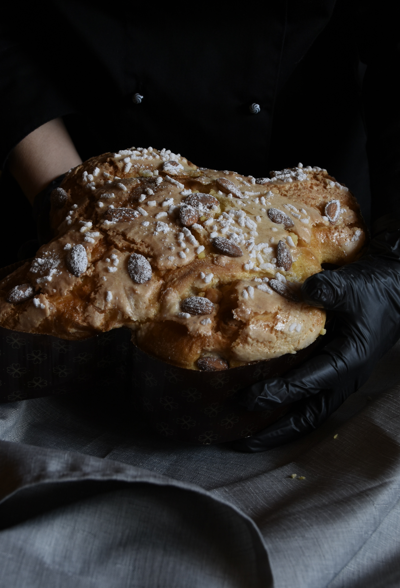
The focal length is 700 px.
For this image, determine the depth of the whole almond on crust at pixel <120, 214>. No need to be exact. Use a full sentence. The whole almond on crust at pixel <120, 214> lies at roughly 18 inches from the camera.
For this image, determine the depth of the spot at pixel <371, 311>. No need to be exact. Use a full sentence. The spot at pixel <371, 311> lies at roughly 18 inches from the camera.
For this image, determine the depth of the spot at pixel <23, 317>. No need to be exact. Use a full sentence. The spot at pixel <23, 317> lies at roughly 17 inches from the camera.
For this image, determine the depth of the spot at pixel <85, 228>. No need to be exact. Use a full sentence. The spot at pixel <85, 228> lies at roughly 18 inches from the camera.
For this image, determine the depth of the spot at pixel <27, 176>. No need to be exact. Use a full sentence. The spot at pixel <27, 176> lies at roughly 24 inches from the camera.
what is distance between the spot at pixel <27, 176> and the whole almond on crust at pixel <120, 214>
No need to be exact. Reply in plain English. Straight-line distance, the spot at pixel <27, 176> to the whole almond on crust at pixel <120, 214>: 7 inches.
Estimate the true distance between the spot at pixel <85, 228> and the spot at pixel <23, 317>. No need to be exact. Use a full sentence. Measured point to point, the spot at pixel <85, 228> and the spot at pixel <23, 317> are 3 inches apart.
